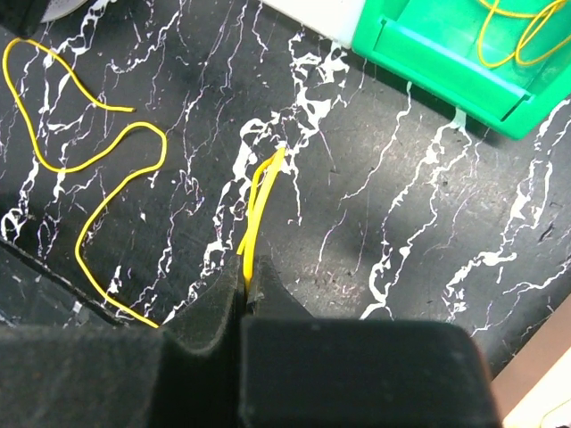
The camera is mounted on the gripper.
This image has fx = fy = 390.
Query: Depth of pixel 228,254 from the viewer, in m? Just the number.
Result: 0.317
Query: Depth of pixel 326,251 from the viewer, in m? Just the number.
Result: 0.296
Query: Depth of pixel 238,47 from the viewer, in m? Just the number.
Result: 0.307
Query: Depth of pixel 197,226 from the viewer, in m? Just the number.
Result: 0.323
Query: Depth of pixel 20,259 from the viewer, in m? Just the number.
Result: 0.378
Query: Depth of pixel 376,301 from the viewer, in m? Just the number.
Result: 0.288
